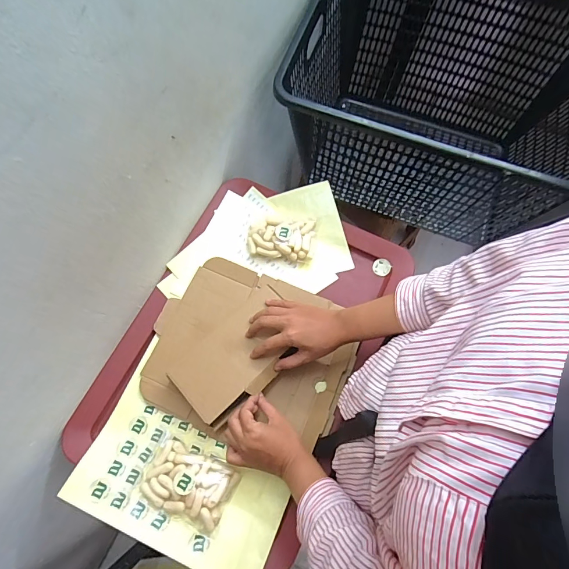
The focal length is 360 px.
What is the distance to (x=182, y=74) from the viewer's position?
417 mm

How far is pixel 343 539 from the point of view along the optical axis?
32.5 centimetres

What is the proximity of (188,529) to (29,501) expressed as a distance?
25.6cm

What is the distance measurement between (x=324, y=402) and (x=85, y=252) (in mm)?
376

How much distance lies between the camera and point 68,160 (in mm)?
325

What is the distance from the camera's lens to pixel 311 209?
0.633 m

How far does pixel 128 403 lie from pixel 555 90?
3.454 feet

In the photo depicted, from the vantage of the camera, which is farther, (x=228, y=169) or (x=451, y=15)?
(x=451, y=15)

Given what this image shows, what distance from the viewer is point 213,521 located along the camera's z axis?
47.0cm

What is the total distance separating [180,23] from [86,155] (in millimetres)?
177

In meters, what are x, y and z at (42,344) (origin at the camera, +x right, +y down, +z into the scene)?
(-0.275, 0.068, 0.406)

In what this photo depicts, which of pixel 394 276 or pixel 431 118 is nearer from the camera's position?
pixel 394 276

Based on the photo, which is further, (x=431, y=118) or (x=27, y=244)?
(x=431, y=118)

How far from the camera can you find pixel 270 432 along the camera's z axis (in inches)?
18.04

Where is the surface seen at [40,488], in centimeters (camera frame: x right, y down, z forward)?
(-36.9, 30.8, 54.0)

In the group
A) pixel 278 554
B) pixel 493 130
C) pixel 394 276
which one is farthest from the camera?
pixel 493 130

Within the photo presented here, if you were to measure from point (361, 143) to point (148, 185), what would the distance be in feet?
1.136

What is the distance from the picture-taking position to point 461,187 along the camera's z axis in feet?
1.988

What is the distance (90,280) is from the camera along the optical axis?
1.420 ft

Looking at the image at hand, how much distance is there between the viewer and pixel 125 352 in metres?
0.555

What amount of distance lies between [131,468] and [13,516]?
0.179 m

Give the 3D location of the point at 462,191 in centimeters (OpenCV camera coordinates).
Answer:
(30.7, -16.0, 61.6)

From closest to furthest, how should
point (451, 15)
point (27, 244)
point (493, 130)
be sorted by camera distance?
point (27, 244) → point (451, 15) → point (493, 130)
